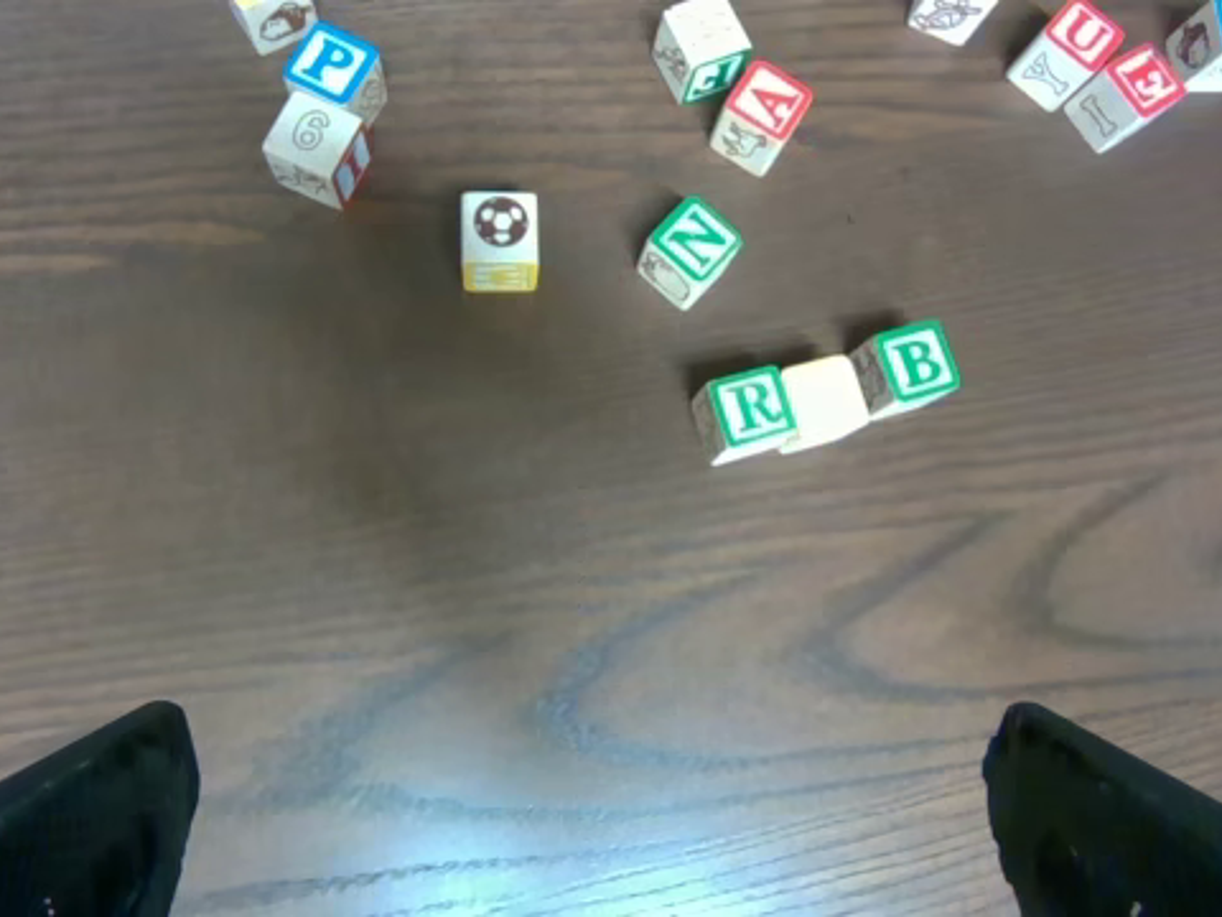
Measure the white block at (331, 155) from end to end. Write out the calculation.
Actual span ≈ 3.9 cm
Opposite edges: (272, 129), (365, 171)
Span in pixels = √((365 − 272)² + (171 − 129)²) = 102 px
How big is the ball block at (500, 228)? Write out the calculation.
Actual span ≈ 3.9 cm
Opposite edges: (500, 192), (500, 291)
Span in pixels = 291 − 192 = 99 px
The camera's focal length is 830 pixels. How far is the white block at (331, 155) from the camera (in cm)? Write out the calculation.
Depth = focal length × actual span / span in pixels = 830 × 3.9 / 102 = 31.7 cm
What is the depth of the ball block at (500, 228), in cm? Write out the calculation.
Depth = focal length × actual span / span in pixels = 830 × 3.9 / 99 = 32.7 cm
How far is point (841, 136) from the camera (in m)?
0.383
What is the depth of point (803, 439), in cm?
33.1
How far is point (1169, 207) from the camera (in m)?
0.395
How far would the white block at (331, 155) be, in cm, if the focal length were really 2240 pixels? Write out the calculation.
Depth = focal length × actual span / span in pixels = 2240 × 3.9 / 102 = 85.6 cm
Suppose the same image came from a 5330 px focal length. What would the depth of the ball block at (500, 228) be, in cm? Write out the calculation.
Depth = focal length × actual span / span in pixels = 5330 × 3.9 / 99 = 210.0 cm
